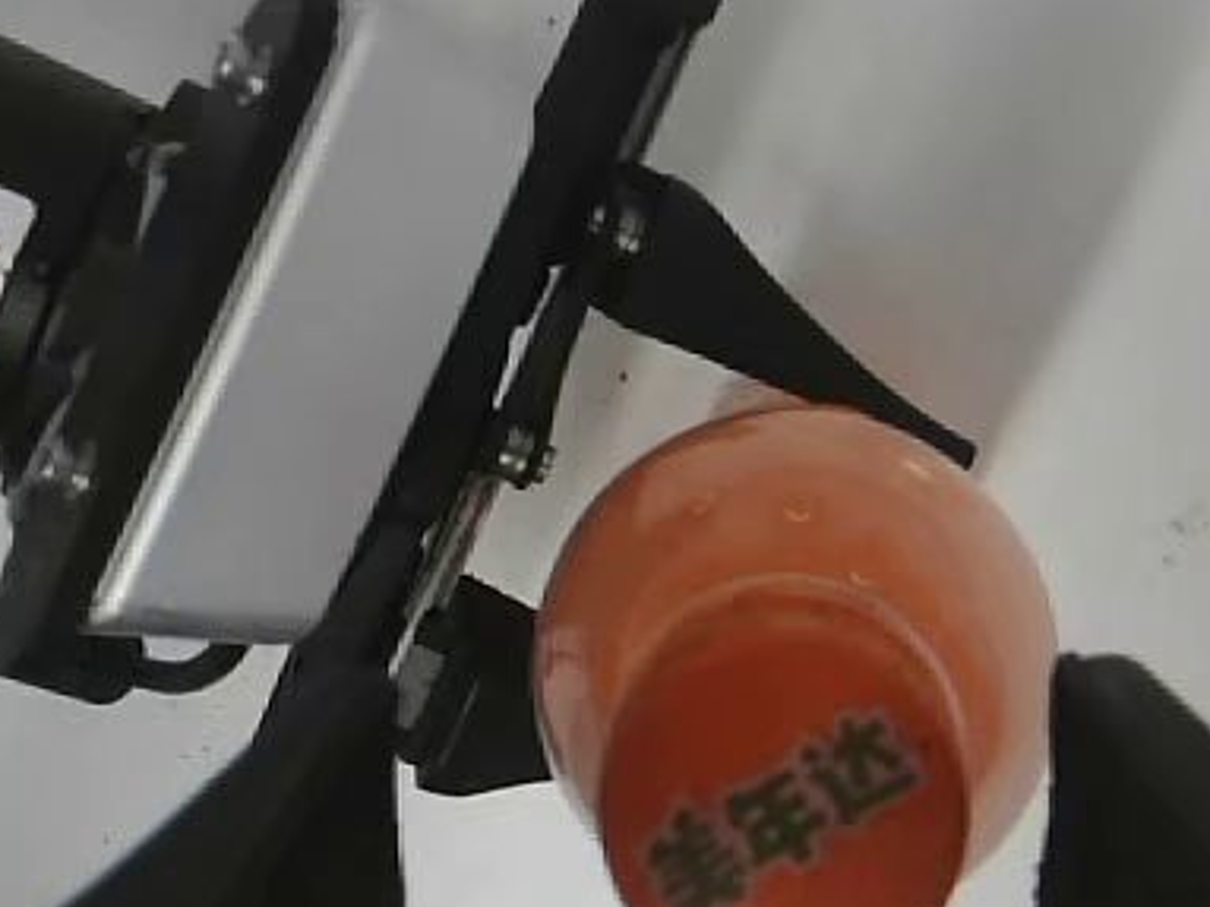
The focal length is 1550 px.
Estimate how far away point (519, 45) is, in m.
0.357
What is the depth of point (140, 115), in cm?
22.4
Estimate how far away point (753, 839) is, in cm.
11.9
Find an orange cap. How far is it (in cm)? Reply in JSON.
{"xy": [785, 807], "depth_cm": 11.9}
